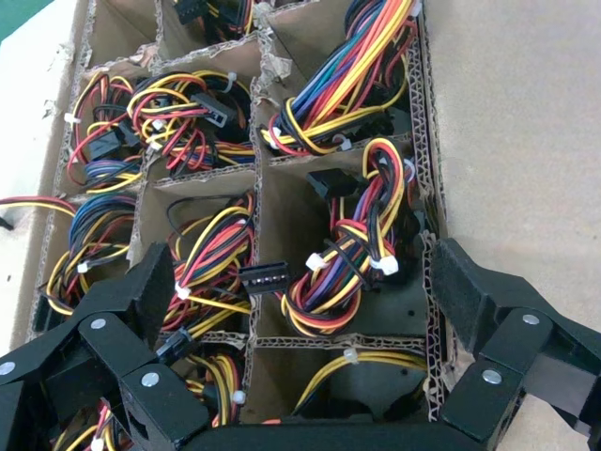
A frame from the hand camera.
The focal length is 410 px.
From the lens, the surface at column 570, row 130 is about 16.1 cm away.
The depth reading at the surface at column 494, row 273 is 12.9 cm.
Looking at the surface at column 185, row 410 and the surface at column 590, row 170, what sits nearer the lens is the surface at column 185, row 410.
